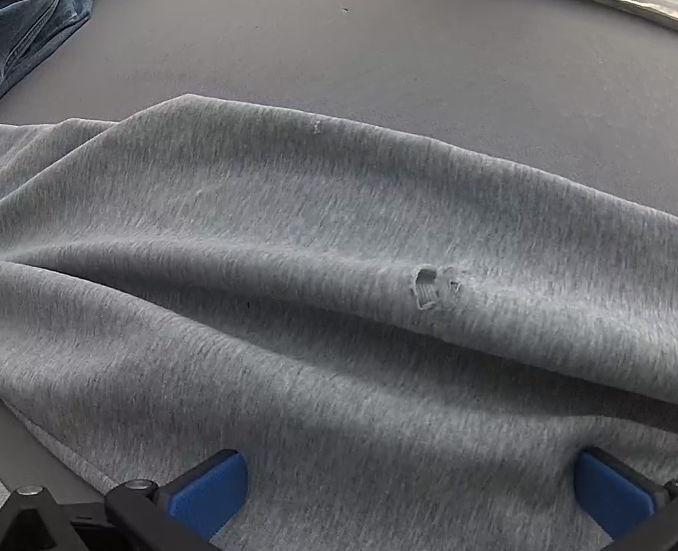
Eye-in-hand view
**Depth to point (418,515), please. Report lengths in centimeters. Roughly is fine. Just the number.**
13

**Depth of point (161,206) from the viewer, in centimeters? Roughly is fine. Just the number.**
22

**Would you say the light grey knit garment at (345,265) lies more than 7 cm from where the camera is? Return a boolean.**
True

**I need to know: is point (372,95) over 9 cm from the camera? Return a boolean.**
True

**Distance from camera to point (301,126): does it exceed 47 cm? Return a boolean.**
False

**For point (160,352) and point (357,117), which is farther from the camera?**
point (357,117)

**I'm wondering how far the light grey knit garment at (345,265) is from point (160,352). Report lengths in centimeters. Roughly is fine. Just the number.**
6

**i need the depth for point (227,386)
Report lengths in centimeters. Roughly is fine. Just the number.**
14

